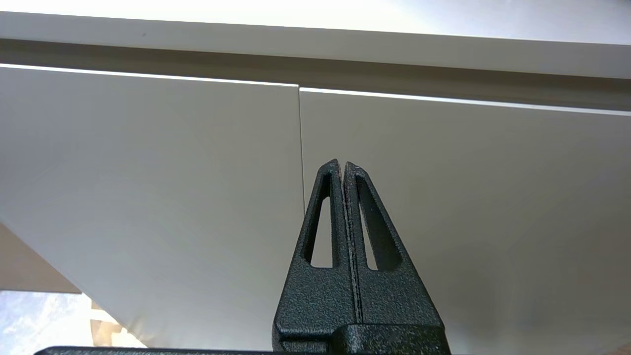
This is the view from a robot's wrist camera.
> Pixel 516,315 and pixel 542,176: which is further from the camera?
pixel 516,315
> I need to know which is nearer the camera, pixel 214,106 or pixel 209,296.
pixel 214,106
> How far do you reckon pixel 209,296 is from pixel 93,110? I need it in cm. Number only.
38.5
> What's the camera's distance to pixel 130,69? I need it in cm. Number only.
28.6
